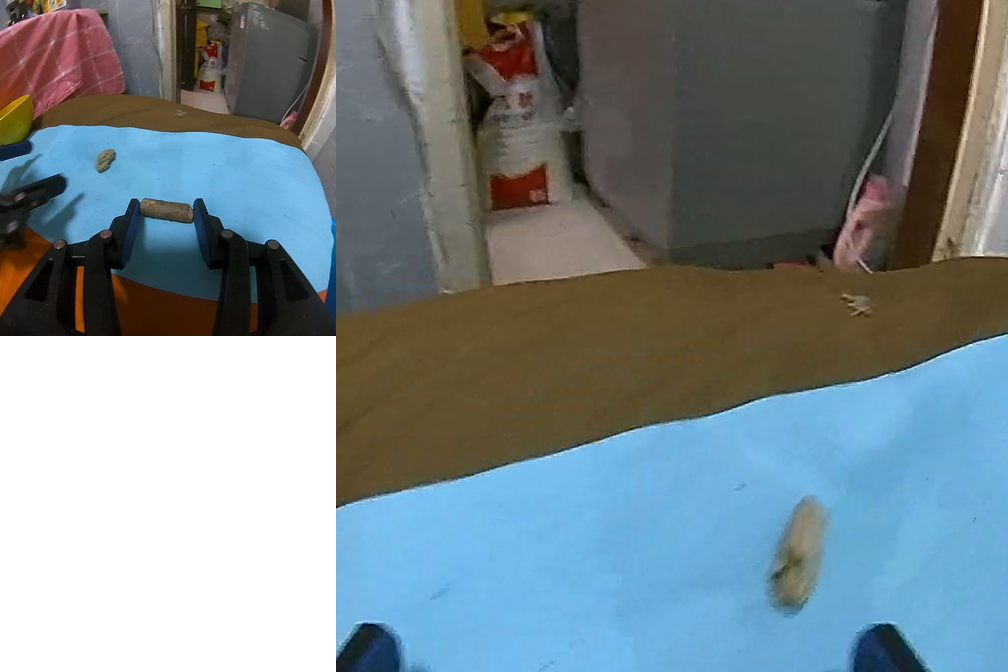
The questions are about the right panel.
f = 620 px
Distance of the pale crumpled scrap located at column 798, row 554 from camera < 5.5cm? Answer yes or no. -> no
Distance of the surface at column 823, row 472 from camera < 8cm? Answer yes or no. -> no
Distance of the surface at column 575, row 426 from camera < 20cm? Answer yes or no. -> yes
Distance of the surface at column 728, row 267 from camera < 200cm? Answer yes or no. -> yes
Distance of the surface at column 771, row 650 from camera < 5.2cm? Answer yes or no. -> no
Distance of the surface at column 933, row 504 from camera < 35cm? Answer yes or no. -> yes
